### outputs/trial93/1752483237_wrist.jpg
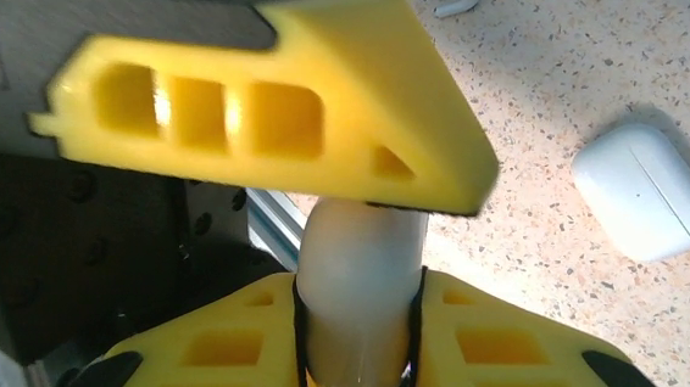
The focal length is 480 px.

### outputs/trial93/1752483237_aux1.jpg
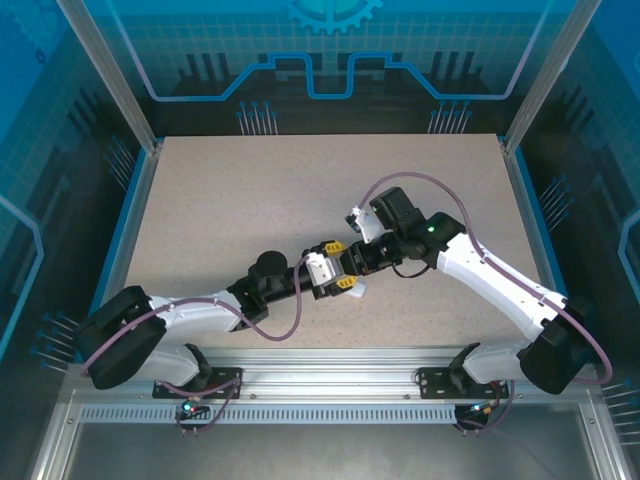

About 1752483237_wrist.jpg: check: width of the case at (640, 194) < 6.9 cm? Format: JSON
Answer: {"value": true}
